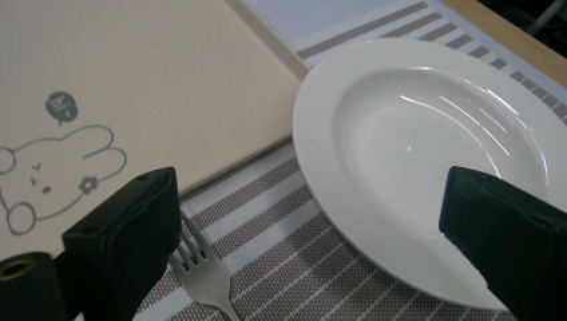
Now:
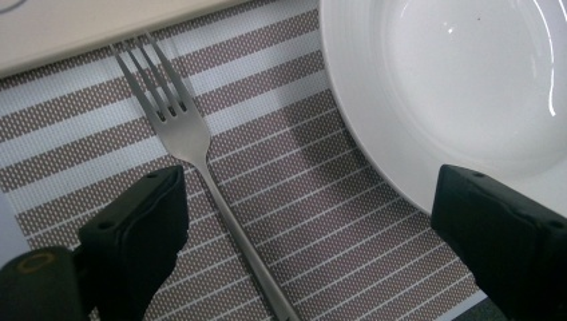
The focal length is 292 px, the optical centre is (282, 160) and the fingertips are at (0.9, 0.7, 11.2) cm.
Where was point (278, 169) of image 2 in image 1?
[296, 293]
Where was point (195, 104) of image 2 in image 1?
[213, 250]
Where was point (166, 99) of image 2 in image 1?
[189, 251]
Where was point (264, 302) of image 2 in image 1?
out of view
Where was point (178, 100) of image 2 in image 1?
[199, 250]
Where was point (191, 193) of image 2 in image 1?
out of view
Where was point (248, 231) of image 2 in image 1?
out of view
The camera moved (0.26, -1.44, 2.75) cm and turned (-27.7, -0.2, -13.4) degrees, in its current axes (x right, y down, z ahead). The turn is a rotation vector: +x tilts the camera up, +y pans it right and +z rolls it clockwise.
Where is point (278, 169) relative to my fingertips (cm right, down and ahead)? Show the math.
Same point in image 1: (296, 293)
Lens distortion: small
Without the rotation = (296, 293) rotated by (27.7, 0.2, 13.4) degrees = (283, 145)
Disparity in y = 145 - 169 = -24 px
Pixels from centre = 145 - 160 = -15 px
Depth = (focal length × move down - pixels from centre × move ahead) / disparity = (292 × (-1.44) - (-15) × 2.75) / (-24) = (-420.48 - (-41.25)) / (-24) = -379.23 / (-24) = 15.8 cm
Right of the camera = (x - centre x) × depth / focal length = (278 - 282) × 15.8 / 292 = -0.2 cm
Down from the camera = (y - centre y) × depth / focal length = (169 - 160) × 15.8 / 292 = 0.5 cm
From the fingertips = (right, down, depth) - fingertips = (-0.2, 0.5, 15.8) - (0.9, 0.7, 11.2) = (-1.1, -0.2, 4.6) cm
Between the fingers? no
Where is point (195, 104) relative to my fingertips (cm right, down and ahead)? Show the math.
Same point in image 1: (213, 250)
Lens distortion: small
Without the rotation = (213, 250) rotated by (27.7, 0.2, 13.4) degrees = (213, 89)
Disparity in x = 213 - 195 = 18 px
Pixels from centre = 213 - 282 = -69 px
Depth = (focal length × move right - pixels from centre × move ahead) / disparity = (292 × 0.26 - (-69) × 2.75) / 18 = (75.92 - (-189.75)) / 18 = 265.67 / 18 = 14.8 cm
Right of the camera = (x - centre x) × depth / focal length = (195 - 282) × 14.8 / 292 = -4.4 cm
Down from the camera = (y - centre y) × depth / focal length = (104 - 160) × 14.8 / 292 = -2.8 cm
From the fingertips = (right, down, depth) - fingertips = (-4.4, -2.8, 14.8) - (0.9, 0.7, 11.2) = (-5.3, -3.5, 3.6) cm
Between the fingers? no
